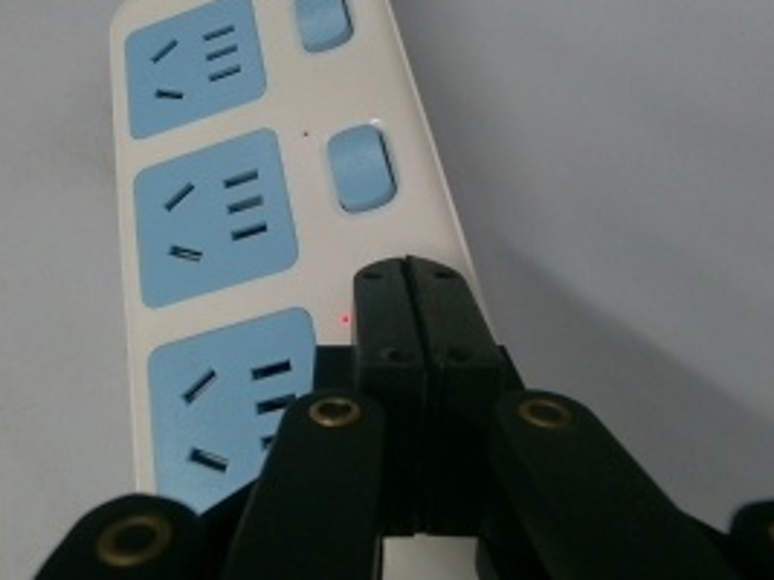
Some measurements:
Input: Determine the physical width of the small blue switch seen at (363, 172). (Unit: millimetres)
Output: 10 mm
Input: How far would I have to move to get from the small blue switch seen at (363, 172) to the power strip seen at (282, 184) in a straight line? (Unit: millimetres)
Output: 17 mm
